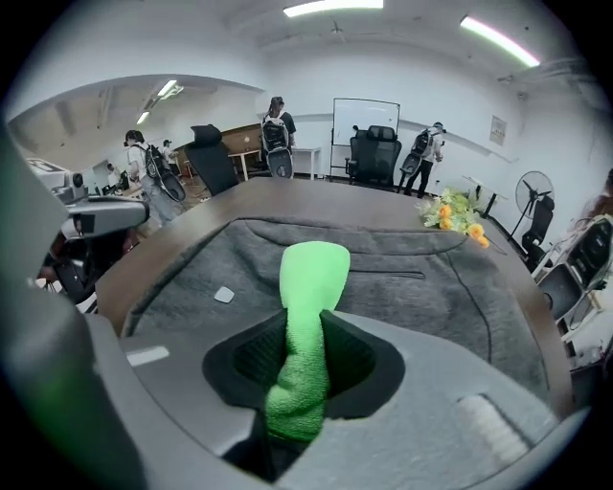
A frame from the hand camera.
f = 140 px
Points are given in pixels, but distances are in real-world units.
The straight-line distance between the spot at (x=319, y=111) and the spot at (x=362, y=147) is 1.86m.
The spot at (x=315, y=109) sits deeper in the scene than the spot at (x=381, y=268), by 2.24m.
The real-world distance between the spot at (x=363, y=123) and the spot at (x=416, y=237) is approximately 2.92m.
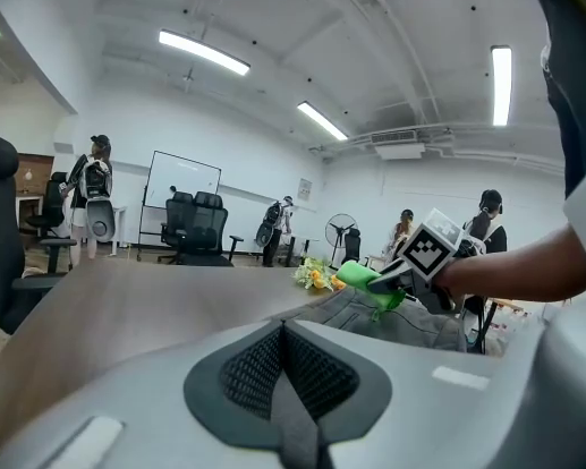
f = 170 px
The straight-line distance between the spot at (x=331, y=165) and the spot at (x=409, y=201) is 2.32m.
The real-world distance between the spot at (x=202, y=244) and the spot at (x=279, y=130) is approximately 3.26m.
